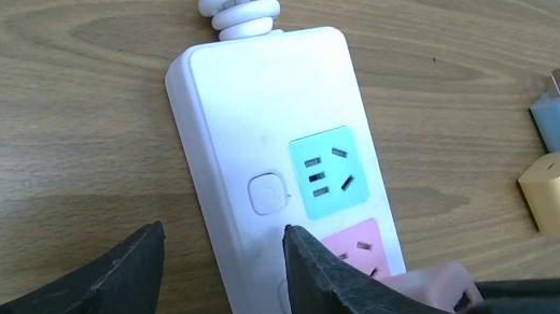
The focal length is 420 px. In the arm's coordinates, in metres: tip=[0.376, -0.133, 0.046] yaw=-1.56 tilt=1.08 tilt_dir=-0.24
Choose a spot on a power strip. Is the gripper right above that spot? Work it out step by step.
Power strip: at (269, 108)
Spot straight below the gripper: (193, 235)
Gap right in the picture ≈ 0.021 m
Gap up in the picture ≈ 0.049 m
Picture right, in the arm's axes = (cos(yaw), sin(yaw)) = (cos(-1.56), sin(-1.56)) = (0.011, -1.000)
Picture up, in the arm's axes = (-sin(yaw), cos(yaw)) = (1.000, 0.011)
Move = gap right × picture right + gap up × picture up = 0.021 × (0.011, -1.000) + 0.049 × (1.000, 0.011) = (0.049, -0.020) m
New position = tip + move = (0.376, -0.133) + (0.049, -0.020) = (0.425, -0.153) m
Distance to move = √(0.049² + (-0.020)²) = 0.053 m
Lined up (within 0.02 m)? 0.053 ≥ 0.02, so no
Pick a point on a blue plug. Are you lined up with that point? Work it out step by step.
Blue plug: at (556, 111)
Spot straight below the gripper: (193, 235)
Gap right in the picture ≈ 0.240 m
Gap up in the picture ≈ 0.081 m
Picture right, in the arm's axes = (cos(yaw), sin(yaw)) = (cos(-1.56), sin(-1.56)) = (0.011, -1.000)
Picture up, in the arm's axes = (-sin(yaw), cos(yaw)) = (1.000, 0.011)
Move = gap right × picture right + gap up × picture up = 0.240 × (0.011, -1.000) + 0.081 × (1.000, 0.011) = (0.084, -0.239) m
New position = tip + move = (0.376, -0.133) + (0.084, -0.239) = (0.460, -0.372) m
Distance to move = √(0.084² + (-0.239)²) = 0.253 m
Lined up (within 0.02 m)? 0.253 ≥ 0.02, so no
